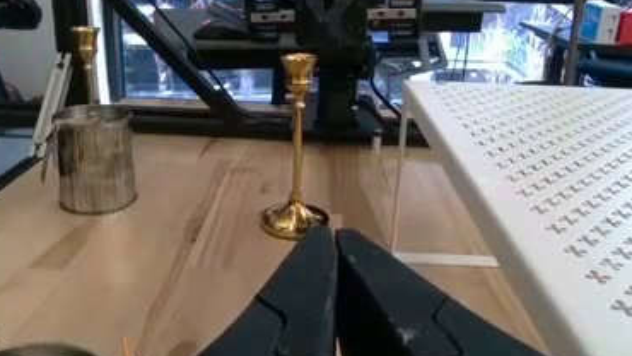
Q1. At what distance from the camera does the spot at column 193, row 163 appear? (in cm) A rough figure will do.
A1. Looks like 68 cm.

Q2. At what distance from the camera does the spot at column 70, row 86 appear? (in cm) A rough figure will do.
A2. Looks like 74 cm.

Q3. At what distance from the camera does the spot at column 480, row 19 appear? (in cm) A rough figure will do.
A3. Looks like 129 cm.

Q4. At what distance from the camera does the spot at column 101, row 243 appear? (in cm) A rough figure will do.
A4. Looks like 48 cm.

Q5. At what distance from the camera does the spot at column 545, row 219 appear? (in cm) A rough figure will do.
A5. Looks like 21 cm.

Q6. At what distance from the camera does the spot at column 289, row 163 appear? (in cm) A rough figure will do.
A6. Looks like 69 cm.

